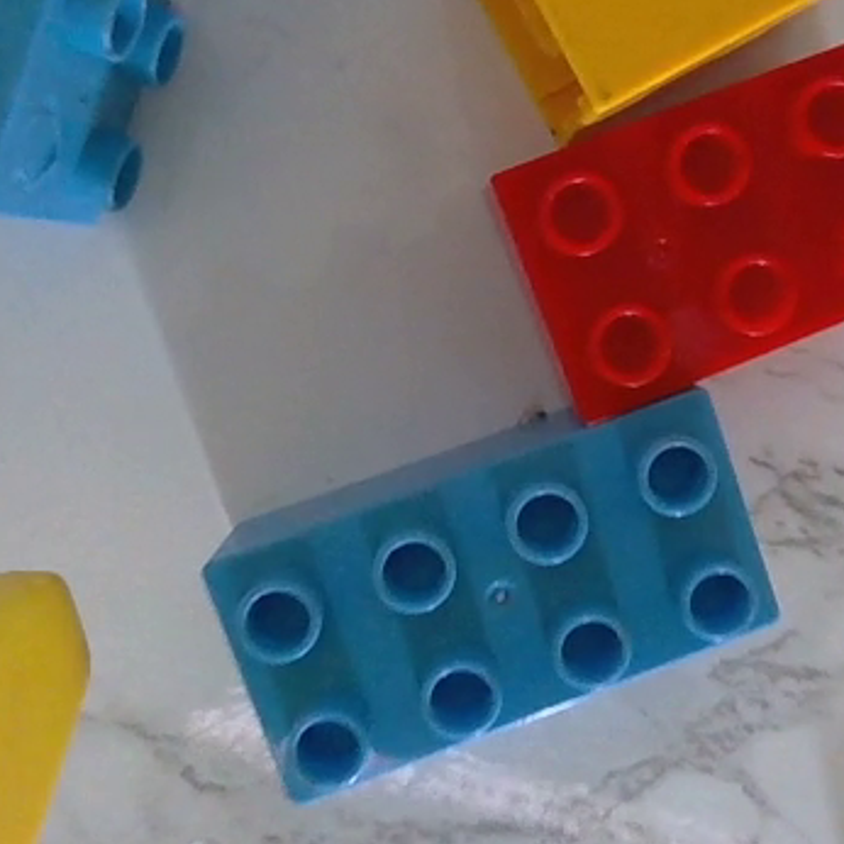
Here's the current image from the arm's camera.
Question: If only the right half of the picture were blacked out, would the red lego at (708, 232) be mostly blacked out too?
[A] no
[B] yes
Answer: B

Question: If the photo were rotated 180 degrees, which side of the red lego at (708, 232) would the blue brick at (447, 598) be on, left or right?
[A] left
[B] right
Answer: B

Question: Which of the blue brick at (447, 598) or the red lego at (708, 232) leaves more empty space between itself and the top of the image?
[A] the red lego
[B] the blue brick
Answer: B

